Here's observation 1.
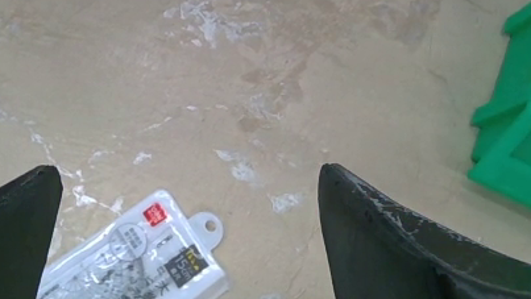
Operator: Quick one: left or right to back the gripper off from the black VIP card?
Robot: right
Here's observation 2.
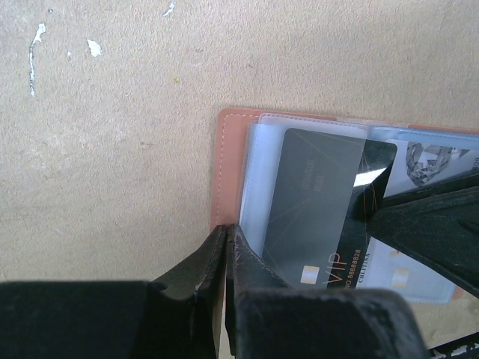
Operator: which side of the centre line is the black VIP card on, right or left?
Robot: right
